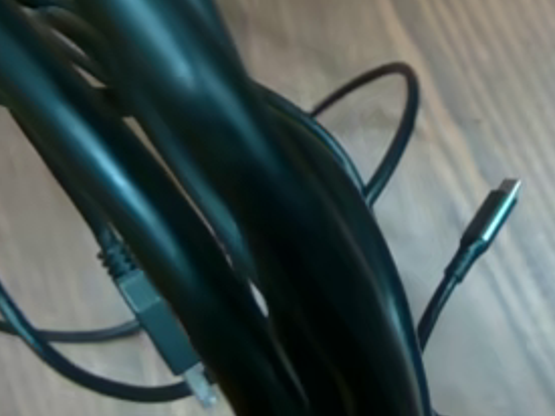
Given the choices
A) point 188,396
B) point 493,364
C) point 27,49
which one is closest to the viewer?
point 27,49

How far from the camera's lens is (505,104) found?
13.00 inches

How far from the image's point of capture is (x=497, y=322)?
31.0cm

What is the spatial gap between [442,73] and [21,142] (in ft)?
0.726

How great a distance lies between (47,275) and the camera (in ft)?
1.149

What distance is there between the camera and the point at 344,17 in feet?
1.160

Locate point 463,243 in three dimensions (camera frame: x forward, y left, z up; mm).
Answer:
(320, -93, -18)

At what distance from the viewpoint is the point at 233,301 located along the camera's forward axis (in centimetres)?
6.1

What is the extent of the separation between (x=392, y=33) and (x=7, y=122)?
0.676 feet

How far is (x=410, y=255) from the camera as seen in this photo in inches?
12.71

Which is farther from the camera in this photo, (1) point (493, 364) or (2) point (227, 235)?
(1) point (493, 364)

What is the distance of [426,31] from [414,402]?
0.308 meters

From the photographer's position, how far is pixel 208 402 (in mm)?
323

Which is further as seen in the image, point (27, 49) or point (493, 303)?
point (493, 303)

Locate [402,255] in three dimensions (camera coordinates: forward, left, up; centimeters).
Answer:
(32.4, -6.3, -2.4)

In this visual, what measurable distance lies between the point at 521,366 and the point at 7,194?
272 mm

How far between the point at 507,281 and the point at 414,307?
1.90 inches

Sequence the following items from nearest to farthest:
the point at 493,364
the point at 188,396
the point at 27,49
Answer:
1. the point at 27,49
2. the point at 493,364
3. the point at 188,396

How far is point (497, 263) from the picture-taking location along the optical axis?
0.315 meters

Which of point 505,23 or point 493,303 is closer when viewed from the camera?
point 493,303

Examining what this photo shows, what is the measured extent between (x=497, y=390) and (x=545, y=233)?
0.082 meters

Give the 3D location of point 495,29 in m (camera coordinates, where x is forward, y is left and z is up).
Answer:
(0.339, -0.117, 0.096)

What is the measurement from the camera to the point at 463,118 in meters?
0.332
